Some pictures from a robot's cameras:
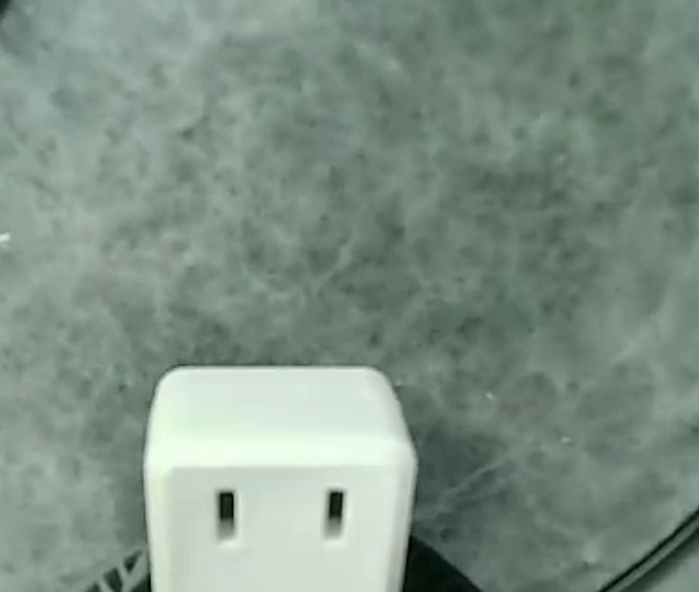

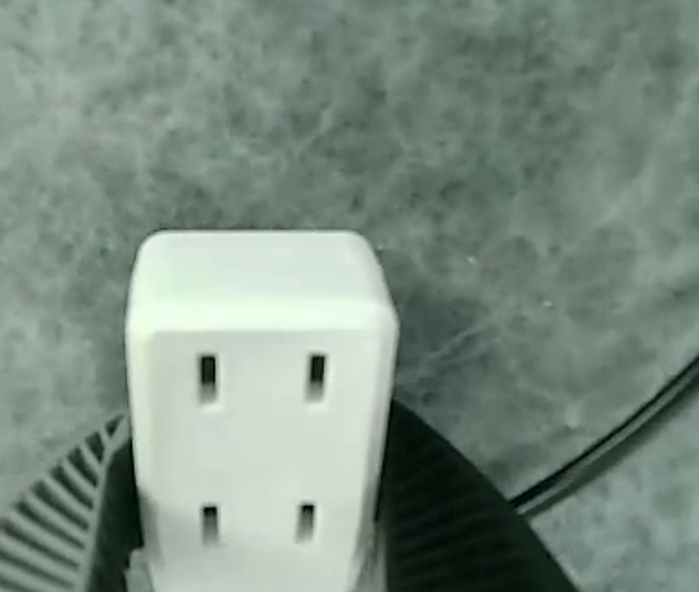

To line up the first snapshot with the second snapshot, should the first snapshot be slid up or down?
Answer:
Up
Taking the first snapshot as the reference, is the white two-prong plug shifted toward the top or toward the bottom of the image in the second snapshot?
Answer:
Toward the top
